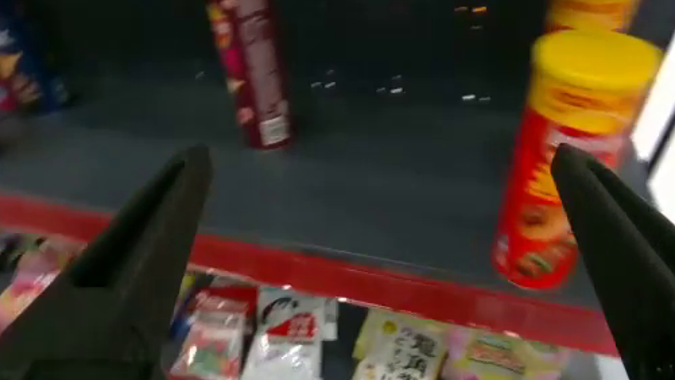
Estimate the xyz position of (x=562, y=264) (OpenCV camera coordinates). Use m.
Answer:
(0.176, 0.058, 0.344)

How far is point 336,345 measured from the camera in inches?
31.55

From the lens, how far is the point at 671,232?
0.089 meters

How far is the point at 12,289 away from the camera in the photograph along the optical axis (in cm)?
94.1

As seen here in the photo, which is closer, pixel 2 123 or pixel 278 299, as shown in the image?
pixel 2 123

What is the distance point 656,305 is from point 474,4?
1.681ft

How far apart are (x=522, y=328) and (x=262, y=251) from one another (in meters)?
0.244

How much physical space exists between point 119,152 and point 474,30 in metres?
0.477

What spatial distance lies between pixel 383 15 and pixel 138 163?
1.186 ft

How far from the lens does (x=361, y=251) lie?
42.3cm

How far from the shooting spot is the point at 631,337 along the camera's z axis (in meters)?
0.091

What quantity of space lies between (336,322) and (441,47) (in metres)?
0.506

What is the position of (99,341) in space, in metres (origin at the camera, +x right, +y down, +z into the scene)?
(-0.037, 0.023, 0.070)

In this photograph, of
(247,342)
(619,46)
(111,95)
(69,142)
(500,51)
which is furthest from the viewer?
(247,342)

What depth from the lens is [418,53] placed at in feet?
1.903

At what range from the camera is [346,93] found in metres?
0.643

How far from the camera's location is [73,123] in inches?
25.76

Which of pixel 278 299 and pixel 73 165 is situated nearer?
pixel 73 165

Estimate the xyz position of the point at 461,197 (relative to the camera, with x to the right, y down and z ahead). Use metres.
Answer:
(0.133, 0.008, 0.469)

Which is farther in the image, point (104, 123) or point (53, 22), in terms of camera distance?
point (53, 22)

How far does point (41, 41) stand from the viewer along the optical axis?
0.630 meters

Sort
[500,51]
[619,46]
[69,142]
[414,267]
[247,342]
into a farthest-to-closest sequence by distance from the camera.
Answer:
[247,342], [69,142], [500,51], [414,267], [619,46]

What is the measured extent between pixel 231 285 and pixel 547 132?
706mm
